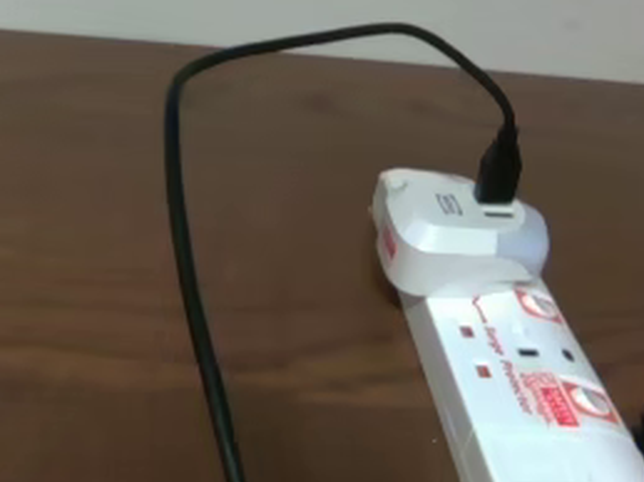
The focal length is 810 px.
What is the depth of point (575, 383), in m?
0.303
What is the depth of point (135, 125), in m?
0.493
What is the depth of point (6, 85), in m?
0.522
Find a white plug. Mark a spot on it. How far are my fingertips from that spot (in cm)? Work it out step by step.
Where the fingertips would meet: pixel (224, 466), depth ≈ 9.5 cm
White plug: pixel (550, 468), depth ≈ 26.9 cm
Forward = object depth - fingertip depth = 26.9 - 9.5 = 17.4 cm
Right of the fingertips ≈ 10.9 cm
Down from the fingertips ≈ 6.5 cm
Distance = sqrt(forward^2 + right^2 + down^2) = sqrt(17.4^2 + 10.9^2 + 6.5^2) = 21.5 cm
